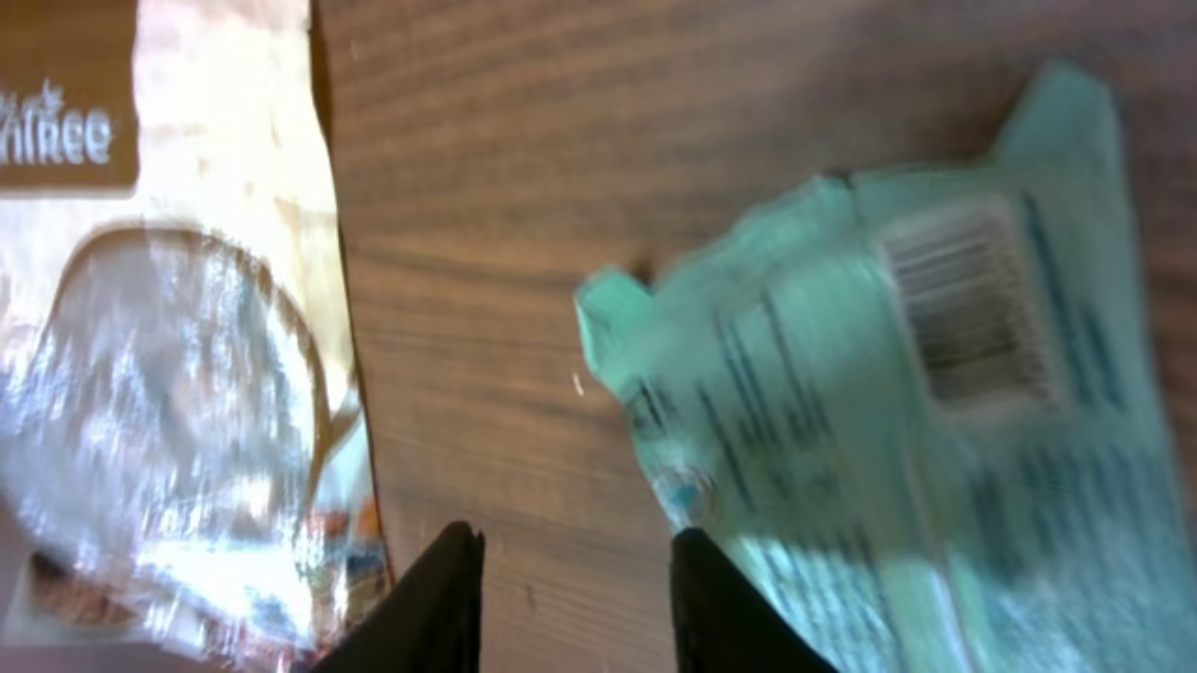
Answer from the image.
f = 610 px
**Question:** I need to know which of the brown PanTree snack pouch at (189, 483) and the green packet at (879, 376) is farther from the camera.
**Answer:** the brown PanTree snack pouch

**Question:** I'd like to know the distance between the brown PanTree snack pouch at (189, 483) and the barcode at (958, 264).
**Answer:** 20.3 cm

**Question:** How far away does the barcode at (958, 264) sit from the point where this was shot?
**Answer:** 8.1 cm

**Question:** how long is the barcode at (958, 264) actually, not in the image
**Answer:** 2.8 cm

